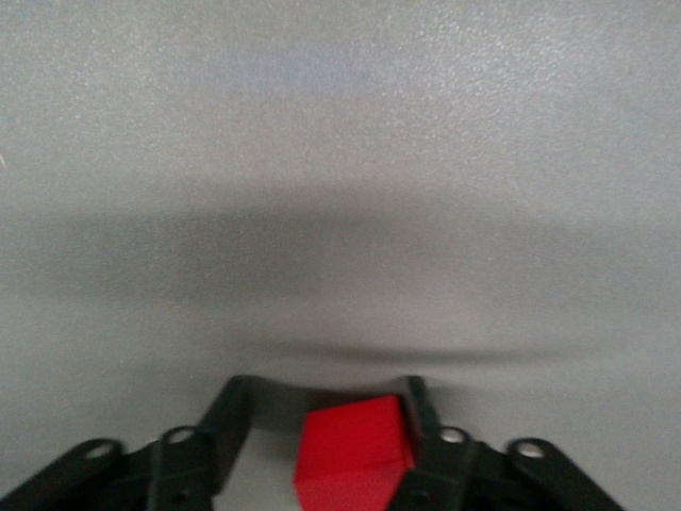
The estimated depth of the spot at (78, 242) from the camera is 13.6 centimetres.
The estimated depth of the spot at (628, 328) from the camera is 13.8 centimetres.
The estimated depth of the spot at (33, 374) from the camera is 14.6 centimetres.
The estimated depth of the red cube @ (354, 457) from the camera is 12.3 centimetres.
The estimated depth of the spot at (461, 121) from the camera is 12.6 centimetres.
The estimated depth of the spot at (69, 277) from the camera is 13.8 centimetres.
